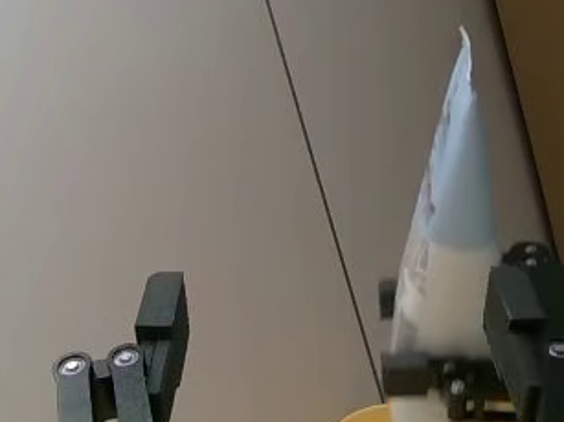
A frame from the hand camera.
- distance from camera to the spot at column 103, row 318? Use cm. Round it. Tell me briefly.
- 44 centimeters.
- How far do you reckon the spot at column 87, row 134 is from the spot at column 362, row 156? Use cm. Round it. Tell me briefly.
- The distance is about 30 centimeters.
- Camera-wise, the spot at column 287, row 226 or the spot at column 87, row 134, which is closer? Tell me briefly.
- It looks like the spot at column 87, row 134 is nearer.
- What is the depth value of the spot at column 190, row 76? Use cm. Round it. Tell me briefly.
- The camera is 51 centimeters from the spot at column 190, row 76.
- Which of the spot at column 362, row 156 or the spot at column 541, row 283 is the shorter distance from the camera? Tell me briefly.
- Looks like the spot at column 541, row 283.
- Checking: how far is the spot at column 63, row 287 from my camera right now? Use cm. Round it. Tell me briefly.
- Approximately 42 centimeters.
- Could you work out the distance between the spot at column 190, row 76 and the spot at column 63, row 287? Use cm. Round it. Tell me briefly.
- The distance is about 18 centimeters.
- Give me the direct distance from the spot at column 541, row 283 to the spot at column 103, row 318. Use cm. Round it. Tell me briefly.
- About 25 centimeters, straight-line.
